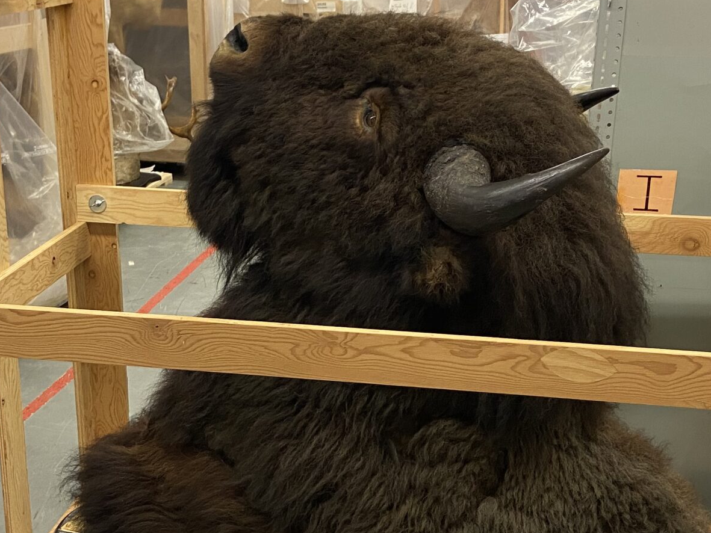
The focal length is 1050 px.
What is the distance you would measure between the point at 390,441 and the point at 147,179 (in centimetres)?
316

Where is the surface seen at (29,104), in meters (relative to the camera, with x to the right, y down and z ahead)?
(-1.08, -0.53, 3.51)

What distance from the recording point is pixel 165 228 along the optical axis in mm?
4635

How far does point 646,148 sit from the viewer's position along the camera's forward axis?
213cm

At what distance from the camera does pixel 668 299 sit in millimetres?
2195

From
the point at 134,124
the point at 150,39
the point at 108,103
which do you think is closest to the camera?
the point at 108,103

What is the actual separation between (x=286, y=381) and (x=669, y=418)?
1026mm

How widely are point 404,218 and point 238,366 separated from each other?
0.32 meters

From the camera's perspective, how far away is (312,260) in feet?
5.05

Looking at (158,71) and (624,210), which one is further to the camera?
(158,71)

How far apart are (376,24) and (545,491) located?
0.73 m

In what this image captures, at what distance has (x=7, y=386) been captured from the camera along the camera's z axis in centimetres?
185

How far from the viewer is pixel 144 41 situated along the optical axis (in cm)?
522

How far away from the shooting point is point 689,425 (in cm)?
224

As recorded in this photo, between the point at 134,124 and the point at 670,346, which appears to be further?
the point at 134,124

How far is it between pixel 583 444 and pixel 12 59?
2.53 meters

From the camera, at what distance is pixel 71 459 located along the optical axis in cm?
191

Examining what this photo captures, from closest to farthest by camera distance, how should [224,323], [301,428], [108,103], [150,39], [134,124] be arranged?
[224,323], [301,428], [108,103], [134,124], [150,39]

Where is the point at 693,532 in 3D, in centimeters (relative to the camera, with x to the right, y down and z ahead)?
(52, 41, 159)

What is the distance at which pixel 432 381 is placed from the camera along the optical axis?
1.30 meters

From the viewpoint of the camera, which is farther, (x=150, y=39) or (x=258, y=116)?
(x=150, y=39)

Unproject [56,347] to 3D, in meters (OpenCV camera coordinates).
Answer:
(-0.39, 0.11, 1.36)

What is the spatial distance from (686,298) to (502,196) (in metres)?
0.99
